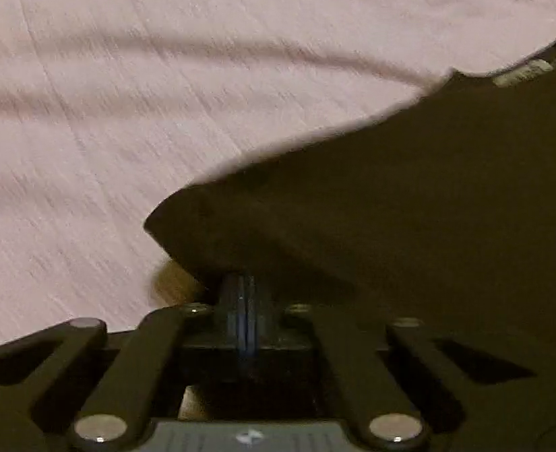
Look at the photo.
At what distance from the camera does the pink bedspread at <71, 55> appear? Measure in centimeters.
27 centimeters
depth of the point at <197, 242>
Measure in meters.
0.18 meters
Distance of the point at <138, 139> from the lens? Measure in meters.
0.24 meters
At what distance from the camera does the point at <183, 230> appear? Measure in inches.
7 inches
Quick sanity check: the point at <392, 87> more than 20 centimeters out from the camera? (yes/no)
yes
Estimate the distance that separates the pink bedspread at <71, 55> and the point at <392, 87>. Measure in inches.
8 inches
